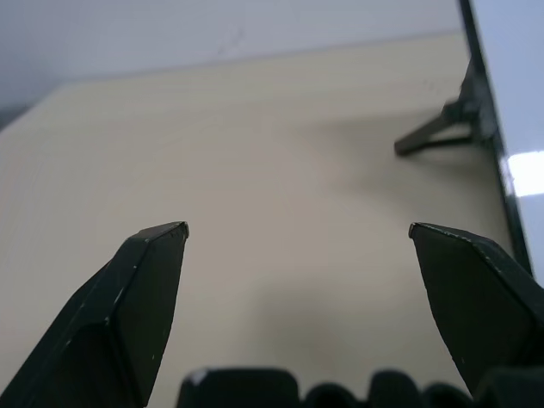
Operator: Need depth of the spot at [417, 235] from the camera. (Unit: inches) No need to be exact. Use a full sentence.
Robot: From the look of it, the spot at [417, 235] is 4 inches from the camera.
Operator: Need depth of the spot at [411, 231] from the camera. (Unit: inches) No need to be exact. Use a full sentence.
Robot: From the look of it, the spot at [411, 231] is 4 inches from the camera.
Operator: Need depth of the spot at [381, 158] from the camera. (Unit: inches) No need to be exact. Use a full sentence.
Robot: From the look of it, the spot at [381, 158] is 11 inches from the camera.
Operator: Need depth of the spot at [527, 153] from the camera. (Unit: inches) No need to be exact. Use a full sentence.
Robot: From the look of it, the spot at [527, 153] is 6 inches from the camera.
Operator: Need depth of the spot at [107, 313] from the camera. (Unit: inches) No need to be exact. Use a full sentence.
Robot: From the look of it, the spot at [107, 313] is 2 inches from the camera.
